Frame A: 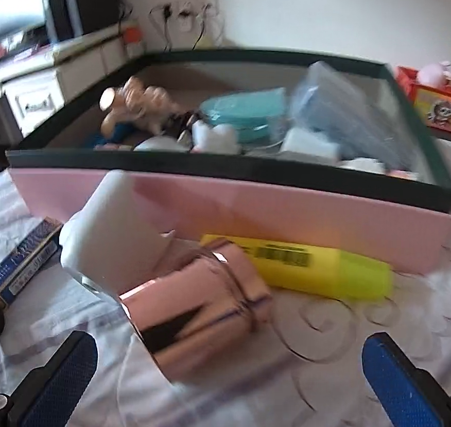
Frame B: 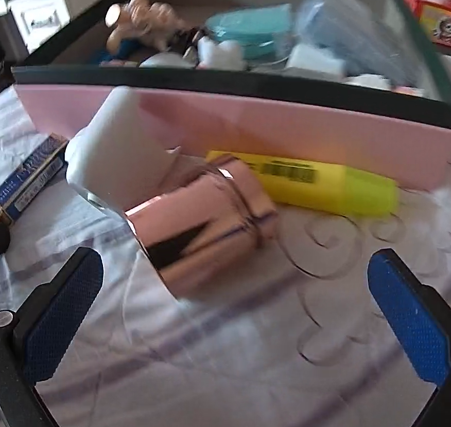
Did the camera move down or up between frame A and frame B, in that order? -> down
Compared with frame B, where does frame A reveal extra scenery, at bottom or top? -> top
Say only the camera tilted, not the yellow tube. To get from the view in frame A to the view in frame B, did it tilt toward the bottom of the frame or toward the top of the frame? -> toward the bottom of the frame
